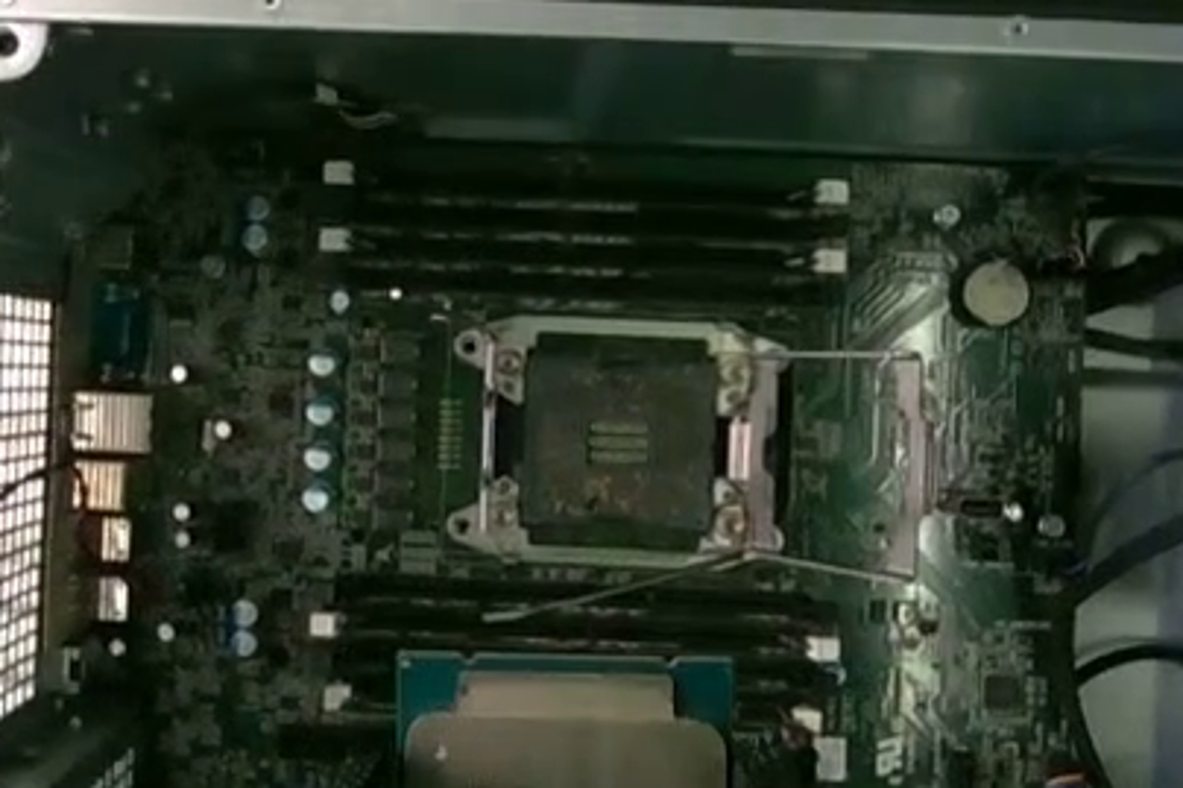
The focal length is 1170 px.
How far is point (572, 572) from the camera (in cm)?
35.9
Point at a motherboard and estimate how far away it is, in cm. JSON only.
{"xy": [622, 402], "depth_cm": 35.9}
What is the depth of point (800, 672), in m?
0.35
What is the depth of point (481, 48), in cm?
25.8
